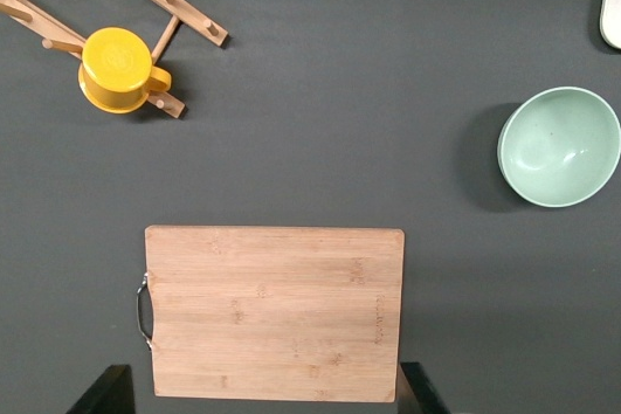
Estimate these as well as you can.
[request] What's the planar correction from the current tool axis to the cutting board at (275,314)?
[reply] Left: 1.7 cm and down: 9.7 cm
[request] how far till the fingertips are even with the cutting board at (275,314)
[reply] 42.5 cm
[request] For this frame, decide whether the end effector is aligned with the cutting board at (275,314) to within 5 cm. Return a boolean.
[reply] False
